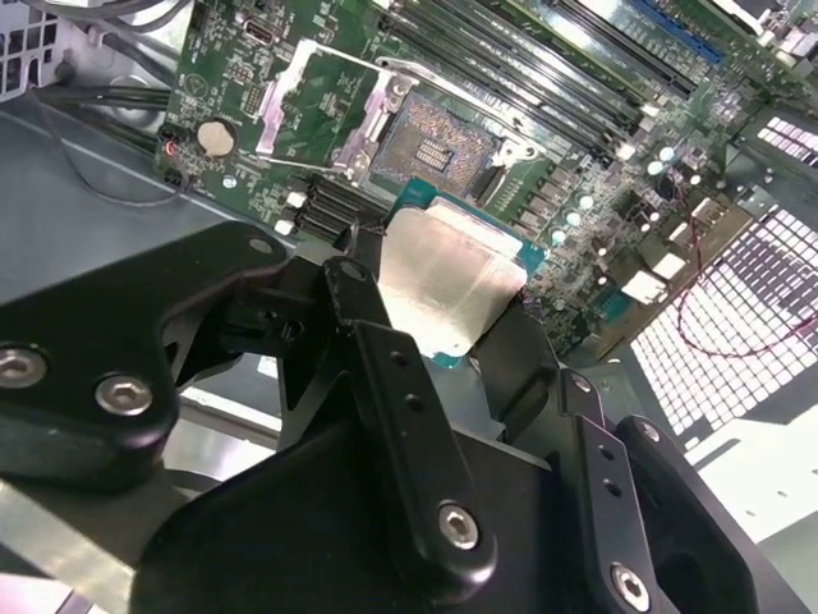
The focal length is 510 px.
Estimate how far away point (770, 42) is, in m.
0.20
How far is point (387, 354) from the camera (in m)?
0.08
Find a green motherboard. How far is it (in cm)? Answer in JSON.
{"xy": [580, 120], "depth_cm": 27.7}
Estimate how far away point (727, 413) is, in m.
0.24
